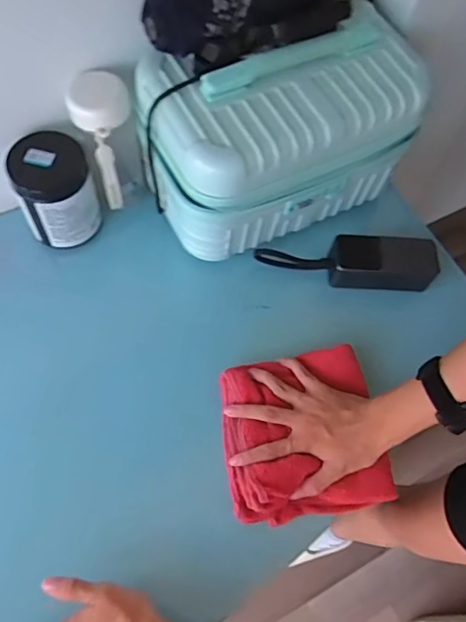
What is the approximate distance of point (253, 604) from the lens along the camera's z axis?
3.786 feet

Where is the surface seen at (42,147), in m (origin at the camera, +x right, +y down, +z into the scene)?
(-0.217, -0.187, 0.605)

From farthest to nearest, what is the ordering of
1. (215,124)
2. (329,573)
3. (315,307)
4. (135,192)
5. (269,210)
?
1. (329,573)
2. (315,307)
3. (135,192)
4. (269,210)
5. (215,124)

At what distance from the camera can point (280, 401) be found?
59.3cm

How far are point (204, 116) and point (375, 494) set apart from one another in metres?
0.431

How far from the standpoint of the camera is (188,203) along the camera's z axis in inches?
22.69

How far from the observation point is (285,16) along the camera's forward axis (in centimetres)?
54.0

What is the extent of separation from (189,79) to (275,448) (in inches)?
15.73

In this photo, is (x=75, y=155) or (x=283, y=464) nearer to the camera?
(x=283, y=464)

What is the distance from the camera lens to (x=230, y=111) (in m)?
0.551

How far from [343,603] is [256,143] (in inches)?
41.48

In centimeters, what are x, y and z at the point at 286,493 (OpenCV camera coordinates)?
(5.5, 18.8, 54.4)

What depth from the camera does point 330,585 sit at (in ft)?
3.855

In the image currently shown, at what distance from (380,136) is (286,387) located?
0.295 metres

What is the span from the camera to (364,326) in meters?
0.902

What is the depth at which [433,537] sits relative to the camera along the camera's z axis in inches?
28.17

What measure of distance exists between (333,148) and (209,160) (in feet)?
0.452

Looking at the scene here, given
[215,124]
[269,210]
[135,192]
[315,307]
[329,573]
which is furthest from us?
[329,573]

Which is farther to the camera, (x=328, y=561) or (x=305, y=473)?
(x=328, y=561)

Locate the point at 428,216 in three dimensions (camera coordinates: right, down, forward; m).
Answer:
(0.566, -0.271, 1.548)

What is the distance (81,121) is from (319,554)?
1.040m

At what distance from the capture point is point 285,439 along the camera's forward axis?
573 mm

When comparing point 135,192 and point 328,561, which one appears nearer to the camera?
point 135,192
